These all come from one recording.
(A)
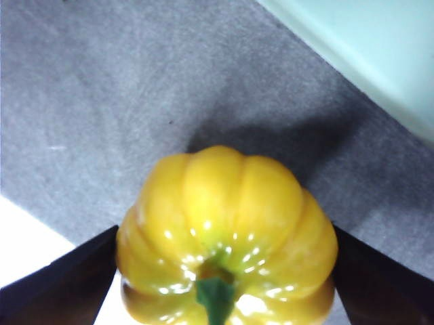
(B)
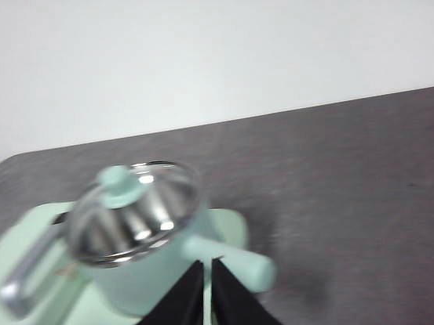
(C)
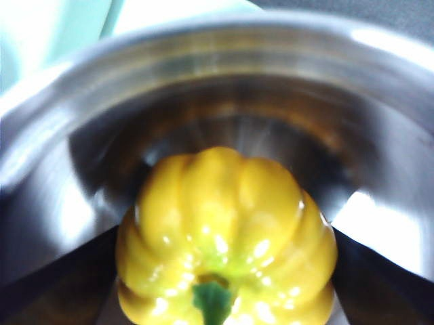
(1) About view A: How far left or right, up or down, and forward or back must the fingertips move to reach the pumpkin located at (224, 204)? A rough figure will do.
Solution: Left by 0.00 m, up by 0.03 m and back by 0.03 m.
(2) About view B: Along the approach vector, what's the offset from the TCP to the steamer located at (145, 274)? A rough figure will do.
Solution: 0.17 m.
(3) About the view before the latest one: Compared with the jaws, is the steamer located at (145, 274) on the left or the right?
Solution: Left.
